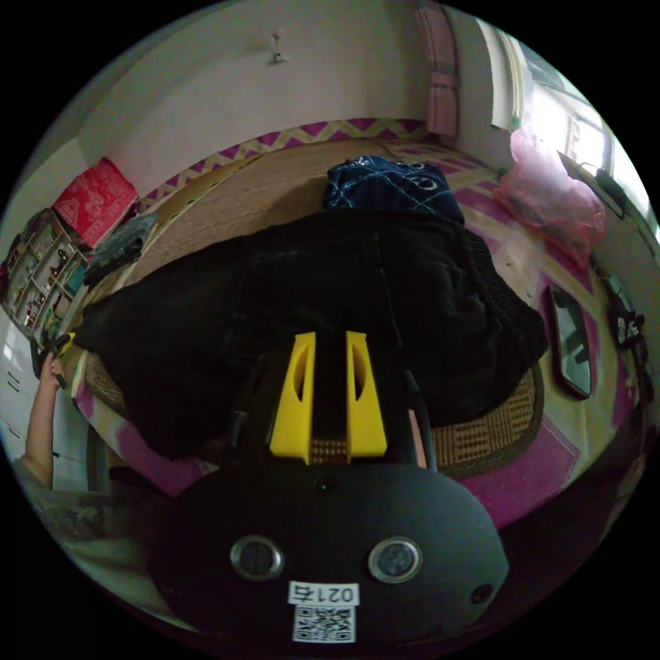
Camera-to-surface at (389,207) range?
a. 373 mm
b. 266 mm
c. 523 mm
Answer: b
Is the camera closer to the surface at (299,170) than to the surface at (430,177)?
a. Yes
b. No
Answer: b
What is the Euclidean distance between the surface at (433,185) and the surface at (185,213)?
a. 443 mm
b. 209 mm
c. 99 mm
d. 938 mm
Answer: d
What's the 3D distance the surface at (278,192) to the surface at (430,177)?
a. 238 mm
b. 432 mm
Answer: b
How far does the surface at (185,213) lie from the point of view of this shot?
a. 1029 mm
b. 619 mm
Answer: b
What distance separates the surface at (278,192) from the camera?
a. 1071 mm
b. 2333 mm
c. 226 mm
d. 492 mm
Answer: d
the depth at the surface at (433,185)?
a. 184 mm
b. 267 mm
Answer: b
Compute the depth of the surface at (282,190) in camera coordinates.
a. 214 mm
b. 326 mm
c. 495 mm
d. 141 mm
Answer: c
